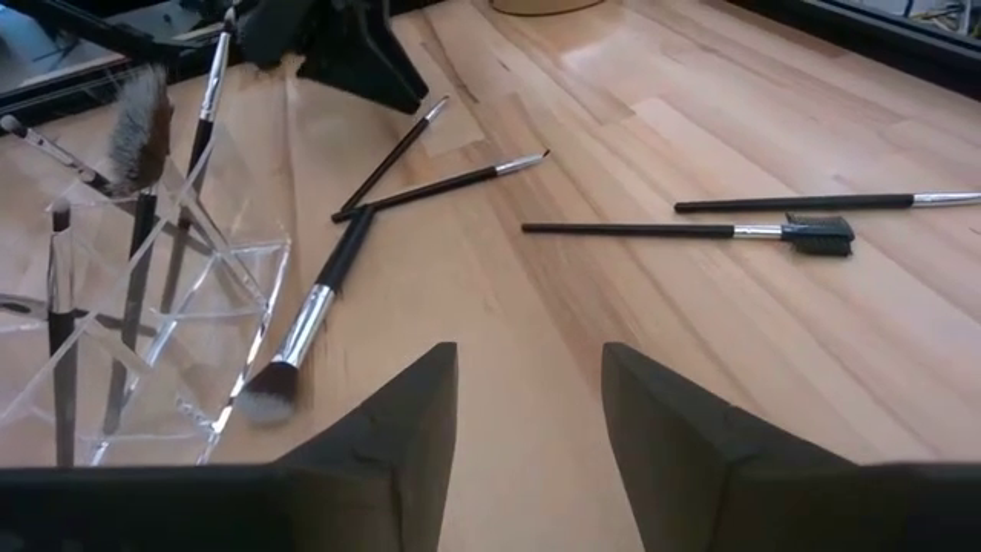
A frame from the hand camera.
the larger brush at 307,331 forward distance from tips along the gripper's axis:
114 mm.
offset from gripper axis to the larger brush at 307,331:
95 mm left, 50 mm down.
